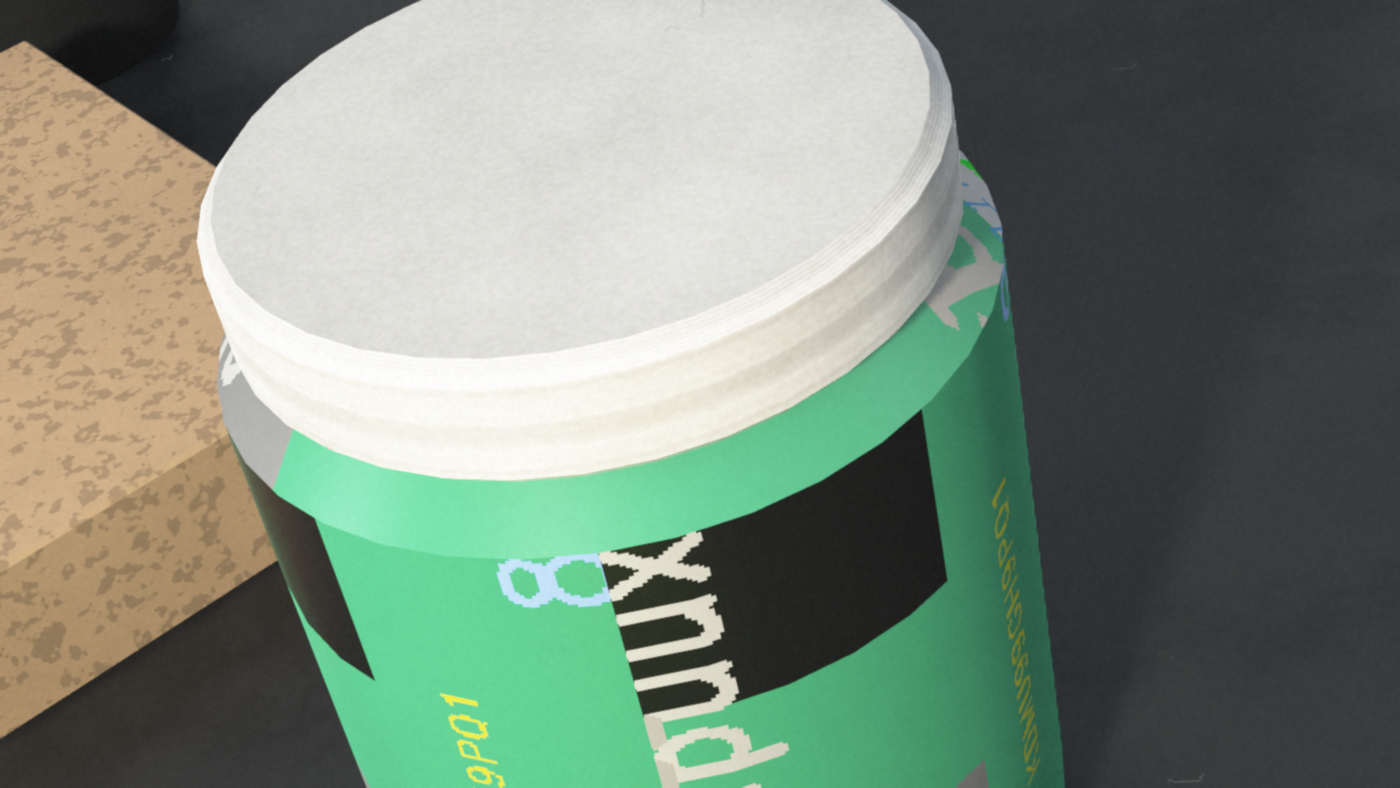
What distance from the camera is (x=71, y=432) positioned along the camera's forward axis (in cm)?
35.6

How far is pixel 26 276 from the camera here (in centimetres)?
39.3

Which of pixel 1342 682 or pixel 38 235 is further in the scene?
pixel 38 235

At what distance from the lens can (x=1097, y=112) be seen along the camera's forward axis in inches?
16.73

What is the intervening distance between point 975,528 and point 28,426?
174 millimetres

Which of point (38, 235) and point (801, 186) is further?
point (38, 235)

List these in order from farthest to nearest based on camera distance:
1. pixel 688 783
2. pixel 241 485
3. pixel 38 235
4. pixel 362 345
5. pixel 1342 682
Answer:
1. pixel 38 235
2. pixel 241 485
3. pixel 1342 682
4. pixel 688 783
5. pixel 362 345

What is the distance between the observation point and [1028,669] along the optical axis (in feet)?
0.882

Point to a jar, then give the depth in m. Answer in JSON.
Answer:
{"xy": [638, 400], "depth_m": 0.215}

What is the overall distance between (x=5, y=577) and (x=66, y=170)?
4.21 inches

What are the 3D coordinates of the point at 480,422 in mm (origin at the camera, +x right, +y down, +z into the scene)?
(-20, 3, 217)

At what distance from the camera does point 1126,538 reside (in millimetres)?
338

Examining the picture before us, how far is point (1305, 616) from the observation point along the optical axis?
0.321 metres

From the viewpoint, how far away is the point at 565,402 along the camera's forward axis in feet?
0.703

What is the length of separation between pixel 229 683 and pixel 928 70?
162mm

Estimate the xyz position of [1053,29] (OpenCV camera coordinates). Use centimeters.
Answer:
(6.8, -7.0, 45.0)

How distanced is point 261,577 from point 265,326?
146 mm

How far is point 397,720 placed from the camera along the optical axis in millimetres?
249
